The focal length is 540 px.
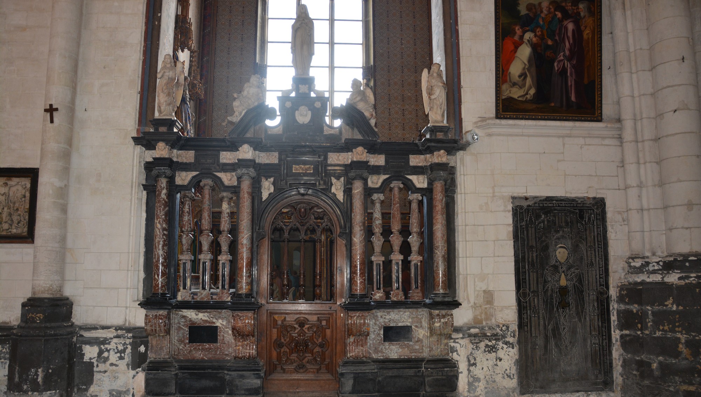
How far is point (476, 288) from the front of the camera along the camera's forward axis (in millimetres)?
6988

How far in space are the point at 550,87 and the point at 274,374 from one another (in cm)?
539

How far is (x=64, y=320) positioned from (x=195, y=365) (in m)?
1.66

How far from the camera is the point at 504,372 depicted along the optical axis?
22.4ft

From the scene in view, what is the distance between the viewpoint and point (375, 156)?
7109mm

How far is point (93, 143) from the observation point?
699 centimetres

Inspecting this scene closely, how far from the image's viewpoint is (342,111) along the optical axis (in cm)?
709

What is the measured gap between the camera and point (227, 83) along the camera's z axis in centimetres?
1087

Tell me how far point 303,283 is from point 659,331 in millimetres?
4351

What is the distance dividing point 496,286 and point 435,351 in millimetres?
1180

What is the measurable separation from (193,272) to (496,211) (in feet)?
16.1

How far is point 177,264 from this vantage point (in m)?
6.91

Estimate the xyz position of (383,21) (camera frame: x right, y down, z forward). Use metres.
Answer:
(0.69, -3.70, 11.21)

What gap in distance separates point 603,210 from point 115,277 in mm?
6462

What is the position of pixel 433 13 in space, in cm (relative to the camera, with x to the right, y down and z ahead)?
(128, -287, 830)

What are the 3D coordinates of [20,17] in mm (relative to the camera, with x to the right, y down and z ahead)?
(-4388, -2407, 7121)

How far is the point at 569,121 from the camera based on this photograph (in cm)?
739

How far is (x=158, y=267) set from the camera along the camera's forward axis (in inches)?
261
